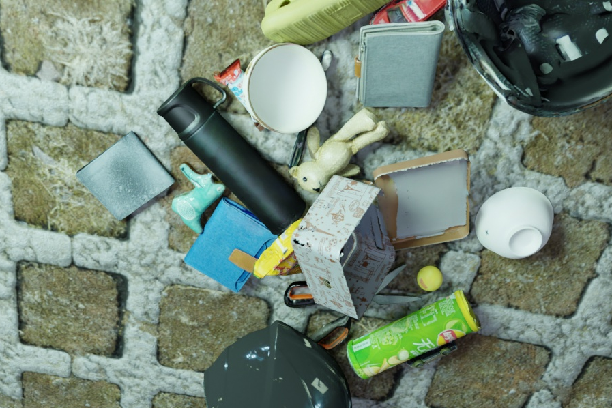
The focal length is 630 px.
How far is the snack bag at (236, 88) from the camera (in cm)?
85.8
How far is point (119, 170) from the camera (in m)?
0.925
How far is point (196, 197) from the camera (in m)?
0.925
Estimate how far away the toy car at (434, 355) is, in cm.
107.1
